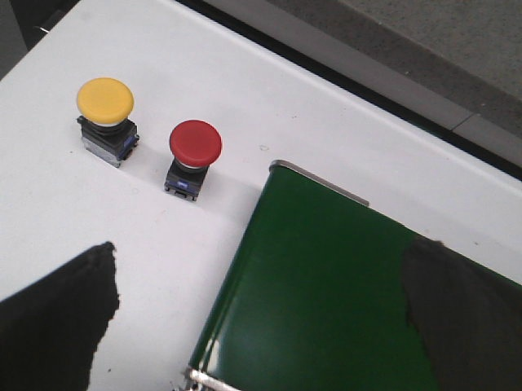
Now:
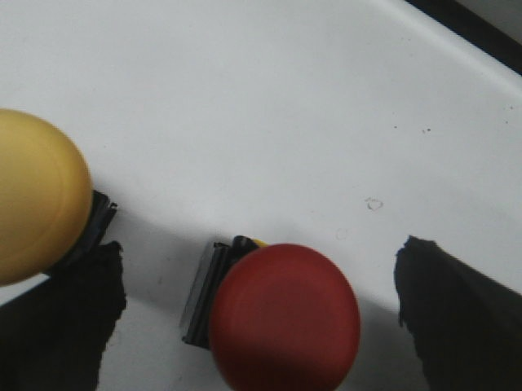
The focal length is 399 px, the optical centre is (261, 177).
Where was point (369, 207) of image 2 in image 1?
[261, 149]
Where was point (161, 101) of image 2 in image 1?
[159, 99]
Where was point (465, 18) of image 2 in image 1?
[317, 65]
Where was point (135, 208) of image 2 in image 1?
[146, 141]
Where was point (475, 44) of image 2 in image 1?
[324, 78]
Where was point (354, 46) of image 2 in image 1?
[256, 78]
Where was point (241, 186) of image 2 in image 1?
hidden
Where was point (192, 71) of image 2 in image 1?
[174, 87]
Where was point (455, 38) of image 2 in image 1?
[313, 75]
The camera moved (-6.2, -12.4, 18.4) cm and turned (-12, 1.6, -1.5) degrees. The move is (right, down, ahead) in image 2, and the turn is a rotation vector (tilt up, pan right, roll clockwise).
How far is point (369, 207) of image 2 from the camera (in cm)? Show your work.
Same point in image 1: (261, 149)
Lens distortion: small
Corrected for the turn = (261, 149) rotated by (12, -1.6, 1.5) degrees = (251, 62)
Disparity in y = 62 - 207 = -145 px
Pixels from centre = 62 - 177 = -115 px
Depth = (focal length × move down - pixels from centre × move ahead) / disparity = (399 × (-12.4) - (-115) × 18.4) / (-145) = (-4947.6 - (-2116)) / (-145) = -2831.6 / (-145) = 19.5 cm
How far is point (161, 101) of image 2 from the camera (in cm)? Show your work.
Same point in image 1: (159, 99)
Lens distortion: small
Corrected for the turn = (159, 99) rotated by (12, -1.6, 1.5) degrees = (143, 3)
Disparity in y = 3 - 101 = -98 px
Pixels from centre = 3 - 177 = -174 px
Depth = (focal length × move down - pixels from centre × move ahead) / disparity = (399 × (-12.4) - (-174) × 18.4) / (-98) = (-4947.6 - (-3201.6)) / (-98) = -1746 / (-98) = 17.8 cm
